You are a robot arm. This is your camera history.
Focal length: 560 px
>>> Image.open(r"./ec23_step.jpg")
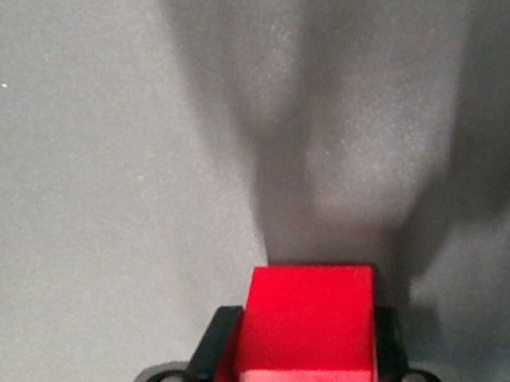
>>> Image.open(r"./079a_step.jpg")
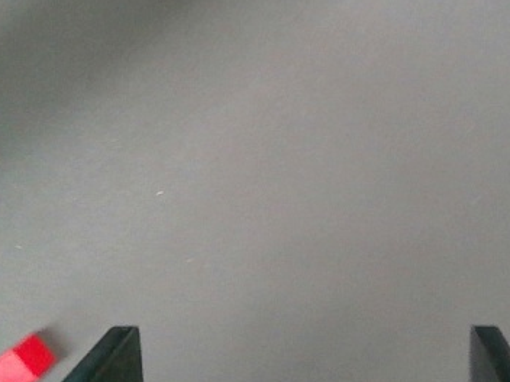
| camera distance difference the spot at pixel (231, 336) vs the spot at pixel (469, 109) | 8.2 cm |
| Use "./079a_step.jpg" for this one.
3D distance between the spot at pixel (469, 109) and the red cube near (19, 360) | 48.6 cm |
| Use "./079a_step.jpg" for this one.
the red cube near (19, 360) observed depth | 57.9 cm |
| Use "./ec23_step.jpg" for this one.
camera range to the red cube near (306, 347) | 14.4 cm |
